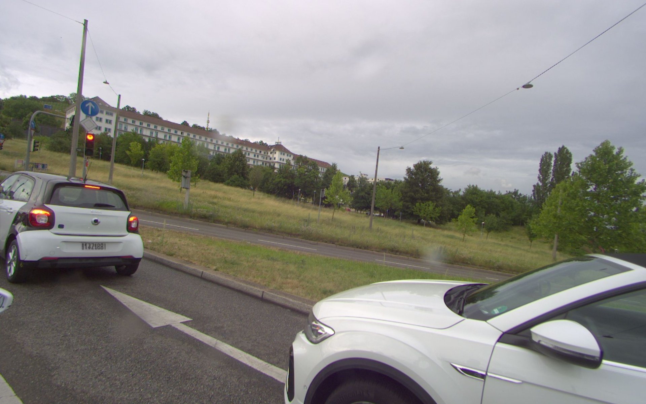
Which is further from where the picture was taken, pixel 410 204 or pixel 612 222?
pixel 410 204

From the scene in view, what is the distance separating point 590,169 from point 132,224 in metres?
32.2

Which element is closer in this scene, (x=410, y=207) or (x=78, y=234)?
(x=78, y=234)

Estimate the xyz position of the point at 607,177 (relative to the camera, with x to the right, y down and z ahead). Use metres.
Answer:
(21.58, -2.45, 25.34)

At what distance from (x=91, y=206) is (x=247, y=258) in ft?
13.2

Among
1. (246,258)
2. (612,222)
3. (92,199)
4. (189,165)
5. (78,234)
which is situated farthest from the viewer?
(189,165)

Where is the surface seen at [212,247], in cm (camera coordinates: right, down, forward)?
(-352, 111, 1044)

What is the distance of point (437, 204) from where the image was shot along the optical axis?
73.8m

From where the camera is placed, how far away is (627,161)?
2503 centimetres

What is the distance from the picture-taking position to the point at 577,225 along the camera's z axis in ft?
86.6

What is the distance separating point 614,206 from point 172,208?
3204 cm

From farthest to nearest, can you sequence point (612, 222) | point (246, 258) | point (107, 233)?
point (612, 222), point (246, 258), point (107, 233)

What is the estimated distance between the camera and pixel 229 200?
4868 centimetres

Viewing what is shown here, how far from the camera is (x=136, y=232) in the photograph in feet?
18.4

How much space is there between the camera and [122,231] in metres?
5.34

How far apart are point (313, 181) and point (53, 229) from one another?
245 feet

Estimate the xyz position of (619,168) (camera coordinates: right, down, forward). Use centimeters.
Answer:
(2262, -313, 2547)

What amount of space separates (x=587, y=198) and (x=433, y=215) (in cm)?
4189

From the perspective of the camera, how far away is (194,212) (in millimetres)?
20694

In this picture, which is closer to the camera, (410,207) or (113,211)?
(113,211)

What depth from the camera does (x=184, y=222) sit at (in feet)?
63.3

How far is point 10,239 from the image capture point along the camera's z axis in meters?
4.79

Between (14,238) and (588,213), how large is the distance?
33.4 metres
